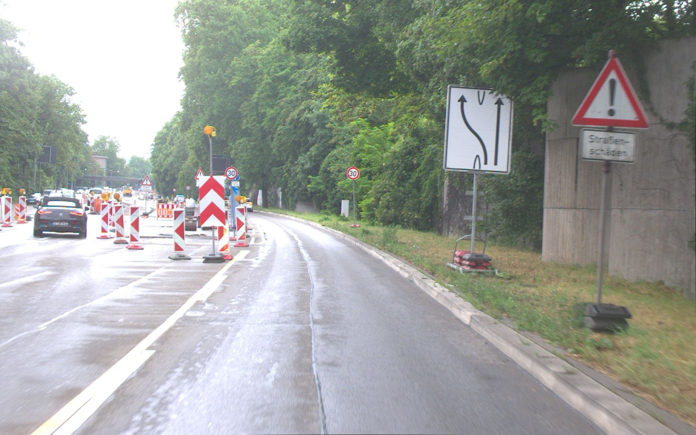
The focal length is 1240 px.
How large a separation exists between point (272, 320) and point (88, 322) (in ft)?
7.28

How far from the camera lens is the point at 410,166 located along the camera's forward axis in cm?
6212

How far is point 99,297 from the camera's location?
18.4m

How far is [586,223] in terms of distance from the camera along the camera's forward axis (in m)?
26.5

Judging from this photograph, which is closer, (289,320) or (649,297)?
(289,320)

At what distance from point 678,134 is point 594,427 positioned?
14158 mm

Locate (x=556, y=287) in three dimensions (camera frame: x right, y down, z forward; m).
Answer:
(3.40, 1.19, 19.97)

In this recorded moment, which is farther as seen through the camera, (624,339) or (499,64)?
(499,64)

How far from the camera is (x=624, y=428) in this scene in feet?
25.9

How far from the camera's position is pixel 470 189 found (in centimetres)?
4564

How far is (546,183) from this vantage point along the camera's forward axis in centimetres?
3209

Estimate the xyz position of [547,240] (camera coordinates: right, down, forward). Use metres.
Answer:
(5.31, 0.72, 32.74)

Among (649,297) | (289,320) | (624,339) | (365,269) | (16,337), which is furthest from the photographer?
(365,269)

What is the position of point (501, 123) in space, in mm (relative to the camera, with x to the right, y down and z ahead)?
(2914, -1663, 23281)

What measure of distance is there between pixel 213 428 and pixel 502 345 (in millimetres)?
5421

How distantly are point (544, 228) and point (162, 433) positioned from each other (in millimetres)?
25394

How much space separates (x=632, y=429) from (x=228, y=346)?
583cm

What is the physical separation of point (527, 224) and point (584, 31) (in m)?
10.7

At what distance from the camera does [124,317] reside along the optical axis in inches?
605

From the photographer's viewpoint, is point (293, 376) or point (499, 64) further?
point (499, 64)

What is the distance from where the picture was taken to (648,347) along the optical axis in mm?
11335

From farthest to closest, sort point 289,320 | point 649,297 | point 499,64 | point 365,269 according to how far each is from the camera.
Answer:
point 365,269
point 499,64
point 649,297
point 289,320

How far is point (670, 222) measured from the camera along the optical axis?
21.8 m
